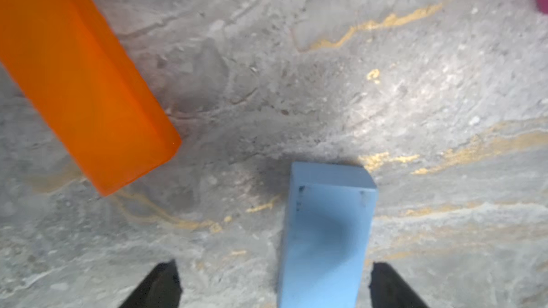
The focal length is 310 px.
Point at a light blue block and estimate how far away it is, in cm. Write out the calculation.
Pixel: (331, 200)
Edge pixels: (283, 244), (365, 254)
Size in pixels = √((365 − 283)² + (254 − 244)²) = 83 px
Actual size ≈ 2.7 cm
Distance from the camera = focal length × actual size ÷ size in pixels = 310 × 2.7 ÷ 83 = 10.1 cm
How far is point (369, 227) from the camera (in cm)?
10.0
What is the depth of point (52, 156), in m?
0.111
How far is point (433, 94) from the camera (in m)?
0.104
